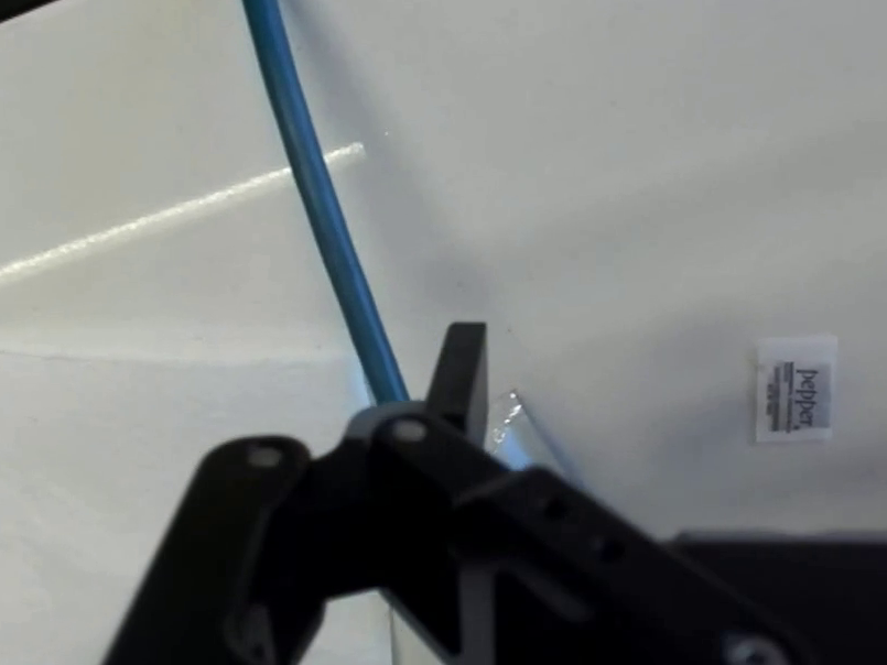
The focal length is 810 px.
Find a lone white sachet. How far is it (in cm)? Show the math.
Pixel: (793, 389)
Opposite edges: (753, 389), (833, 389)
Apparent span = 833 - 753 = 80 px
Actual span ≈ 2.6 cm
Depth = focal length · actual span / apparent span = 810 · 2.6 / 80 = 26.3 cm
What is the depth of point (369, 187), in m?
0.235
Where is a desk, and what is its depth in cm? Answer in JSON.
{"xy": [830, 149], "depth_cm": 23.2}
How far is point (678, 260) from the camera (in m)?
0.245
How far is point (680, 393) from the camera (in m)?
0.263
